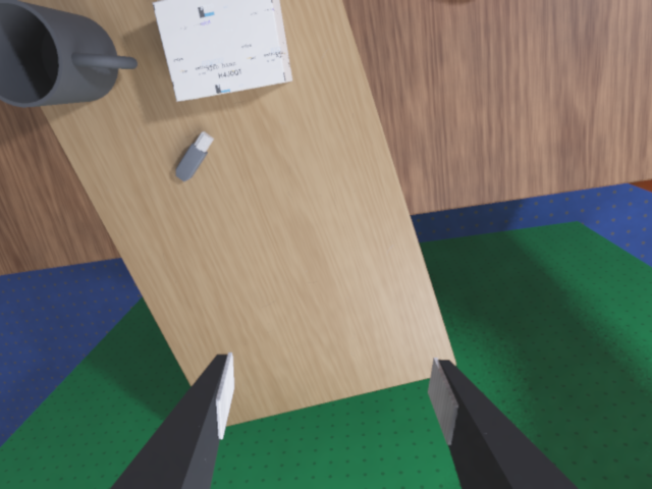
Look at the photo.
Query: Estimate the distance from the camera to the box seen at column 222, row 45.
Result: about 13.7 inches
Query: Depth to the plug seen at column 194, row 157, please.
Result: about 16.5 inches
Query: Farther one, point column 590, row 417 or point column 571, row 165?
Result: point column 590, row 417
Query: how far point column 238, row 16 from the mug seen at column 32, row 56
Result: about 8.1 inches
